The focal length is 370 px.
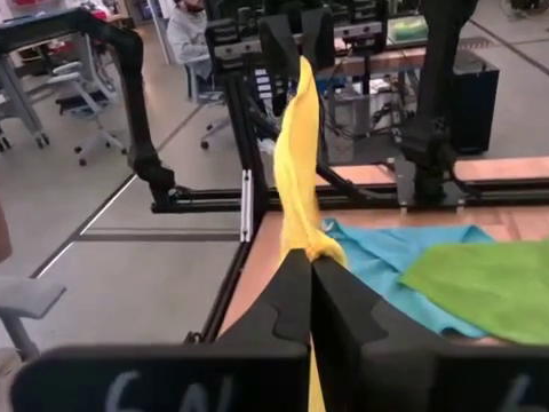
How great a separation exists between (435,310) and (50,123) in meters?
4.793

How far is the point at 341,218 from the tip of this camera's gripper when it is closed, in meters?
0.665

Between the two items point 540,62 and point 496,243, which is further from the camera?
point 540,62

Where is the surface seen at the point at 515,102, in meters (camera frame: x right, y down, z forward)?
(1.874, -0.806, 2.828)

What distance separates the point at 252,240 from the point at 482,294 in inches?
16.38

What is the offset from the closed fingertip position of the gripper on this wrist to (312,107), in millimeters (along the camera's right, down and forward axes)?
(0, -50, 10)

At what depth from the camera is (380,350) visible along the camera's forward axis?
55 millimetres

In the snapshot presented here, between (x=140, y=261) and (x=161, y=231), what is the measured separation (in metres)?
0.247

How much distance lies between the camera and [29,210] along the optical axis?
8.567 ft

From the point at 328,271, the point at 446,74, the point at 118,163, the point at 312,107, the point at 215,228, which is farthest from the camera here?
the point at 118,163

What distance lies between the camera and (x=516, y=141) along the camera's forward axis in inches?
93.04

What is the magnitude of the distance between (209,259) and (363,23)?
5.380 ft

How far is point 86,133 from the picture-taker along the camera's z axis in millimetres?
3743

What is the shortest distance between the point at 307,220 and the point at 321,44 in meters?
0.288

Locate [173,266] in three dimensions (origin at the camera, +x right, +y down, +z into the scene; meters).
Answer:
(-0.516, 0.306, 1.901)

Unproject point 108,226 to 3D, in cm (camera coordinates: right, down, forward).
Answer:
(-103.0, 12.3, 230.5)

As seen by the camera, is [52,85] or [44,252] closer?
[44,252]

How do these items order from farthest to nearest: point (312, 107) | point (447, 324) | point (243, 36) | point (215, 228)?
point (215, 228)
point (447, 324)
point (243, 36)
point (312, 107)

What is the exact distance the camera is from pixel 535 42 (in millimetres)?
3864

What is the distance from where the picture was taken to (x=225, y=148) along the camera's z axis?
9.392 ft

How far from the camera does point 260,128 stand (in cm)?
80.4

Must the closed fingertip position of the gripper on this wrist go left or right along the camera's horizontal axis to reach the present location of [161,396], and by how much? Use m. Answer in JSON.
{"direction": "left", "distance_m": 0.023}

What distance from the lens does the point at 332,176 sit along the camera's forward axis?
0.778 meters

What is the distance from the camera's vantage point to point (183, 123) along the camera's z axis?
11.341 ft

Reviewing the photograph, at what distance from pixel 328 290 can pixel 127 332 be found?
67.88 inches

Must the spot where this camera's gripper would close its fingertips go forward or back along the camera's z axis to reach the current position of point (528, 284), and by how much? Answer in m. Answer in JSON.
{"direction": "forward", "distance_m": 0.422}

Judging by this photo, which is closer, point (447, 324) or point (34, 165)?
point (447, 324)
